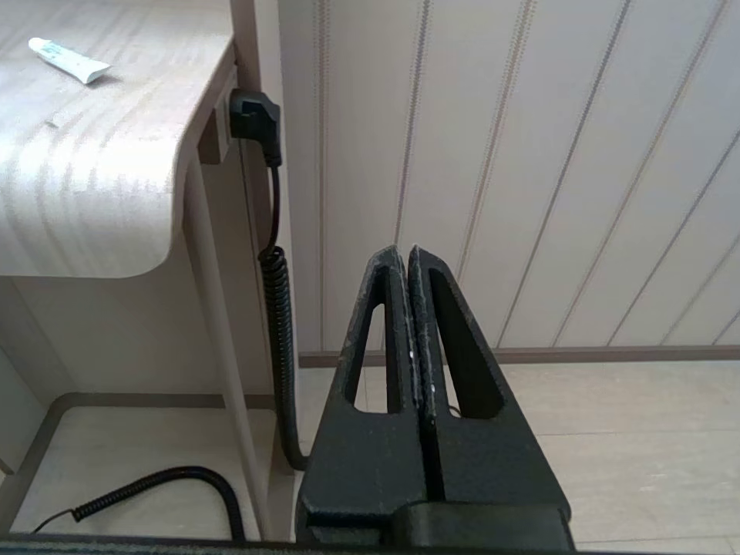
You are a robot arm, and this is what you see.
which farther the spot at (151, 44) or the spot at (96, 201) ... the spot at (151, 44)
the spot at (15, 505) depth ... 873 millimeters
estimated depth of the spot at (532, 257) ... 880 millimeters
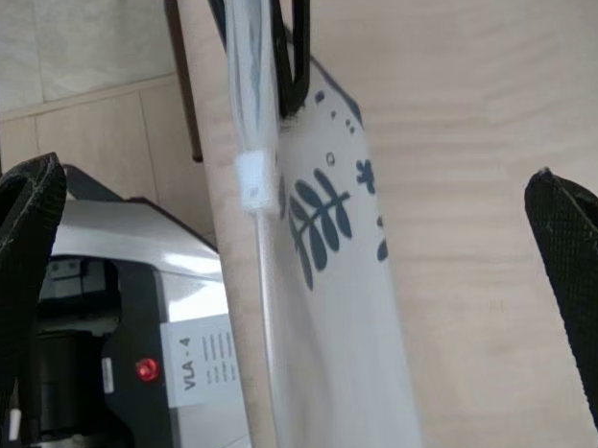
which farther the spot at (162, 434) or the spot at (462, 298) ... the spot at (162, 434)
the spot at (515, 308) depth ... 264 millimeters
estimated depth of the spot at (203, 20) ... 311 millimeters
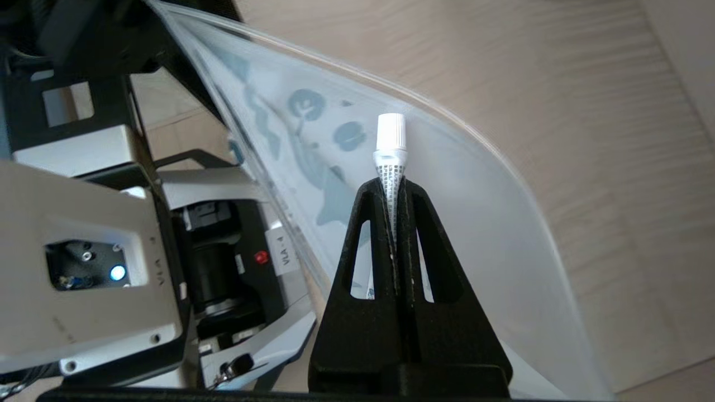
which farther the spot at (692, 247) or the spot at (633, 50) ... the spot at (633, 50)
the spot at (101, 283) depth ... 466 millimeters
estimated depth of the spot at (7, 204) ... 252 millimeters
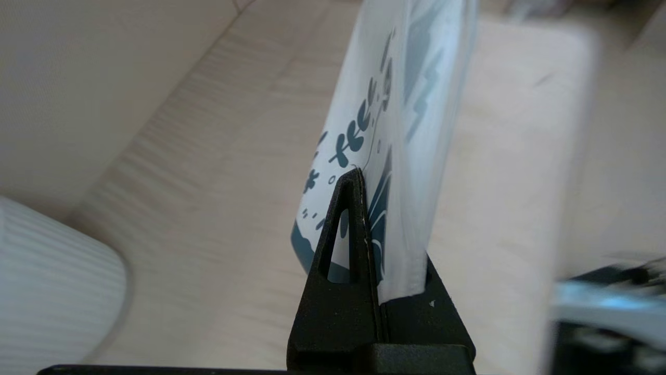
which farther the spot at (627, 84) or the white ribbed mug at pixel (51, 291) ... the spot at (627, 84)
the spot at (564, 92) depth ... 270 millimeters
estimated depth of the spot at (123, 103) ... 308 millimeters
